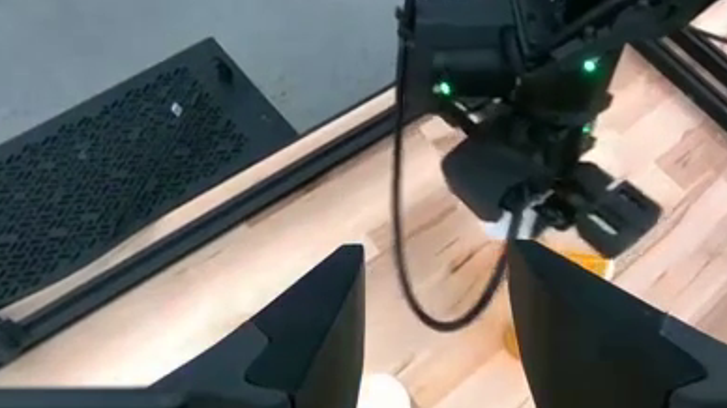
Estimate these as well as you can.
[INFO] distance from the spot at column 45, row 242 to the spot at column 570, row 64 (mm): 721
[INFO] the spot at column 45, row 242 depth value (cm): 80.0
